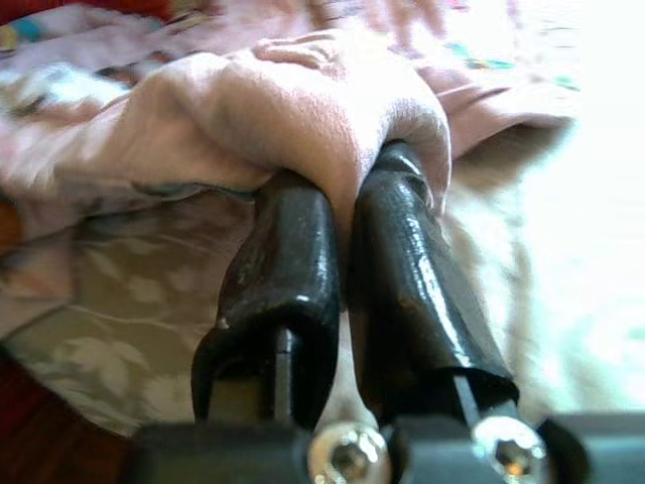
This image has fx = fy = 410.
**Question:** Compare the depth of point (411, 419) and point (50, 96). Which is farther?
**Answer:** point (50, 96)

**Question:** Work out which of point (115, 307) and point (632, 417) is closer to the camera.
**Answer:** point (632, 417)

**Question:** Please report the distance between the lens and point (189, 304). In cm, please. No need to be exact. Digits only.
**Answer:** 37

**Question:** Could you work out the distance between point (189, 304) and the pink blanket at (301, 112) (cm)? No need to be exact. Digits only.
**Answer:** 33

